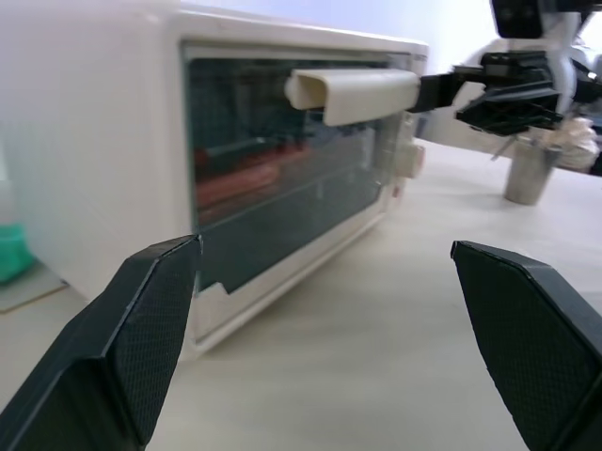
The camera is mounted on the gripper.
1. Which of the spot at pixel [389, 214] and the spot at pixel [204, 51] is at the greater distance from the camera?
spot at pixel [389, 214]
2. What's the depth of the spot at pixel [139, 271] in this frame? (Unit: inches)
2.8
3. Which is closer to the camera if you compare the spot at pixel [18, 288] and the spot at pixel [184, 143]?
spot at pixel [184, 143]
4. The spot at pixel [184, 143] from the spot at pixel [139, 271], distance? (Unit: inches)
4.0
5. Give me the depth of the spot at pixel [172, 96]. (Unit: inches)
5.8
